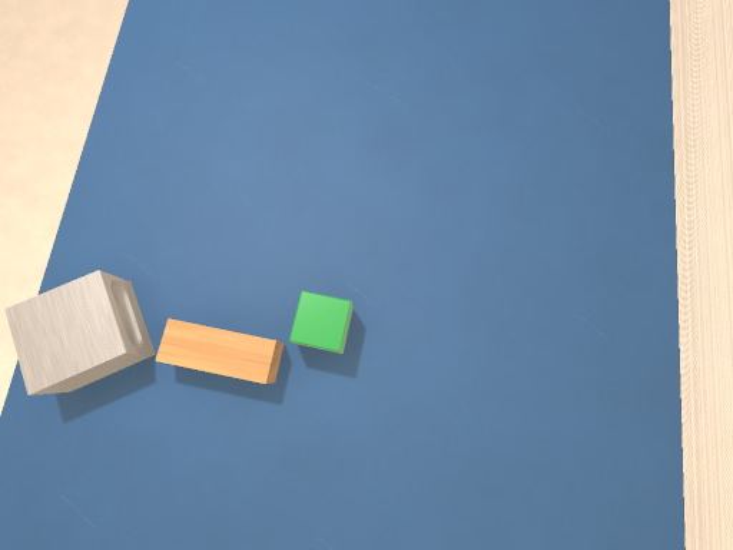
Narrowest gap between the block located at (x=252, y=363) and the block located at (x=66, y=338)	18 mm
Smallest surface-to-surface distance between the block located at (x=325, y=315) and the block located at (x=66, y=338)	123 mm
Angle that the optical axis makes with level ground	77 deg
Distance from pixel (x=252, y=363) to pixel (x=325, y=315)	68 mm
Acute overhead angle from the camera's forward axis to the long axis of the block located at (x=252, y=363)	80 deg
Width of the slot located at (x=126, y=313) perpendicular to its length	23 mm
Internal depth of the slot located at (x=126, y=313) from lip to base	6 mm
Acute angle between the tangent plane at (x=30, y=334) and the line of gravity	90 deg
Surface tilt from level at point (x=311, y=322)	0 deg
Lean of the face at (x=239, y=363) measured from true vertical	90 deg
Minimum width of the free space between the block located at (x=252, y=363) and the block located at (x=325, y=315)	11 mm
